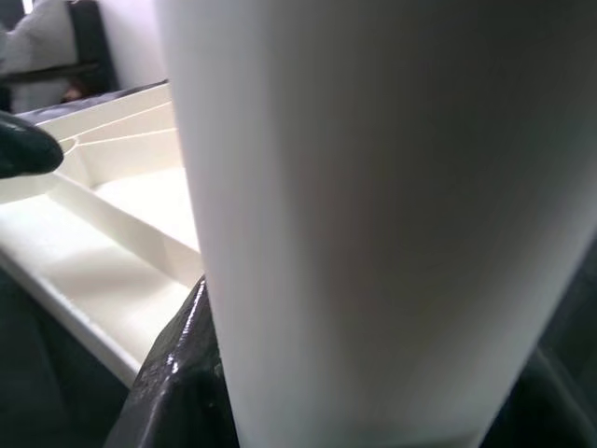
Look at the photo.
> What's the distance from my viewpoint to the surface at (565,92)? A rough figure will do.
4 cm
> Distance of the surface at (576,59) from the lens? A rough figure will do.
4 cm
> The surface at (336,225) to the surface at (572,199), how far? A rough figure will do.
3 cm
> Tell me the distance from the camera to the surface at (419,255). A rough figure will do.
5 cm
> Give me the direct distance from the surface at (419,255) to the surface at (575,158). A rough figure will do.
2 cm
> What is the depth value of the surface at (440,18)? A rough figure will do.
4 cm
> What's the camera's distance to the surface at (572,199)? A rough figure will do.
5 cm
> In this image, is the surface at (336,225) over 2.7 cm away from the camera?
Yes
